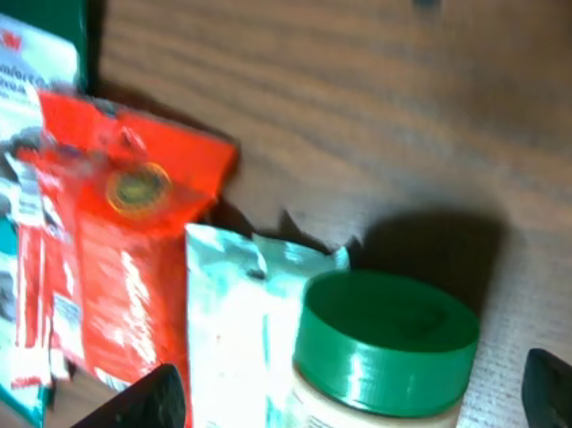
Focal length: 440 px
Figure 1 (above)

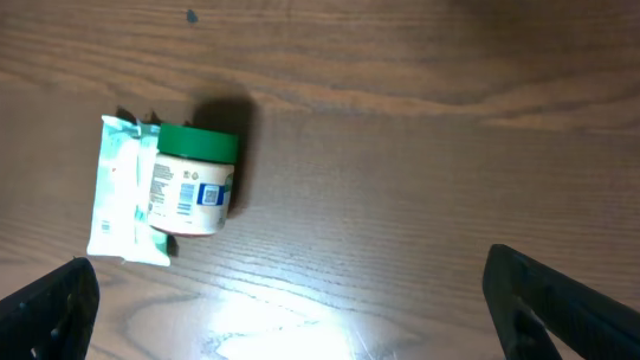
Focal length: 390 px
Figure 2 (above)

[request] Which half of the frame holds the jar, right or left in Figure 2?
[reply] left
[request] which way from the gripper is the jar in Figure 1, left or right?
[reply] right
